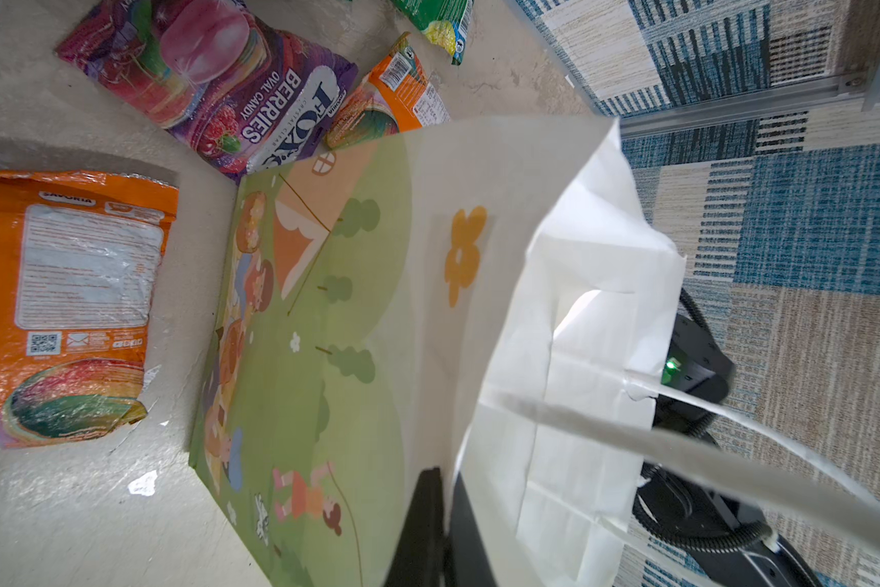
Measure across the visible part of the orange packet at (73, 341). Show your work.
True size ~ 14.6 cm
Edges: (73, 172), (73, 440)
Apparent size = 440 - 172 = 268 px
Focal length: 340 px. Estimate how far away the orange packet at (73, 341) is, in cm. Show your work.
Distance = focal length * true size / apparent size = 340 * 14.6 / 268 = 18.5 cm
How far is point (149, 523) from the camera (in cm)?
25.4
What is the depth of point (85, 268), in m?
0.193
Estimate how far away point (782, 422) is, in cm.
55.9
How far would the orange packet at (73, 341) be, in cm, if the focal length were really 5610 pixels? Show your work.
Distance = focal length * true size / apparent size = 5610 * 14.6 / 268 = 305.6 cm
